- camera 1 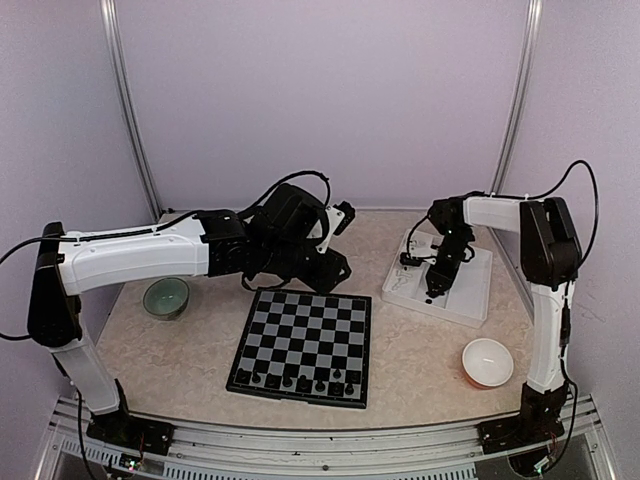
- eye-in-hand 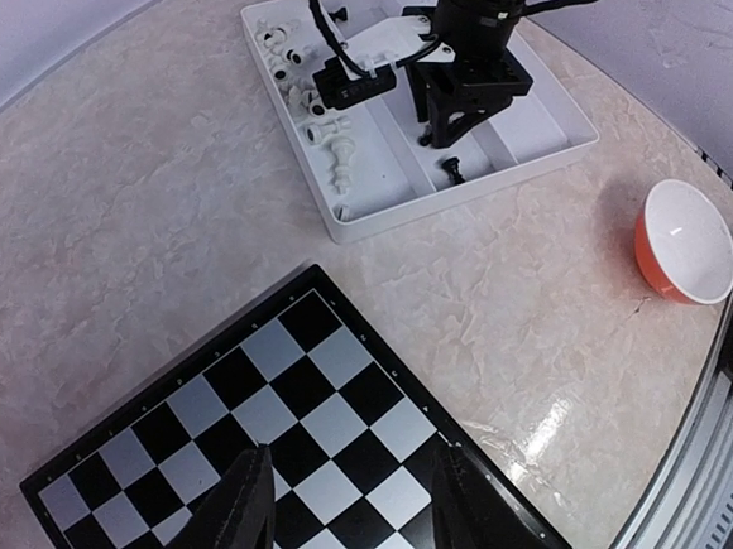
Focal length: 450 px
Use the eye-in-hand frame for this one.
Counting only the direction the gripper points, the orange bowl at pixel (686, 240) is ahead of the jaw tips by 24.0 centimeters.
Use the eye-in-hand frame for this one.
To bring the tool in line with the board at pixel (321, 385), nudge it left.
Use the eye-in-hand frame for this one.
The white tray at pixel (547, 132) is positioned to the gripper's right.
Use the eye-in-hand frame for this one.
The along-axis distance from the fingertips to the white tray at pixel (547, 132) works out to 34.9 centimeters.
